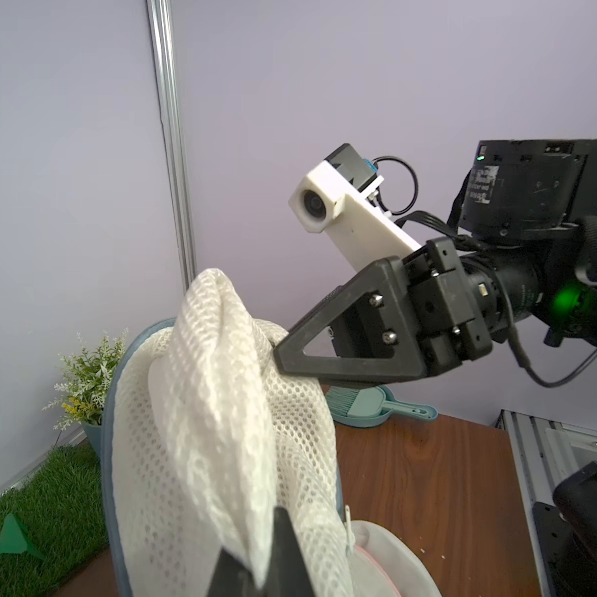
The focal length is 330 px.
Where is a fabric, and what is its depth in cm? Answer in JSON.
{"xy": [225, 442], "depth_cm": 8.4}
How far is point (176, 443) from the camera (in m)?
0.089
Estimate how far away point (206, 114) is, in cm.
62.8
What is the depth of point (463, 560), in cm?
42.5
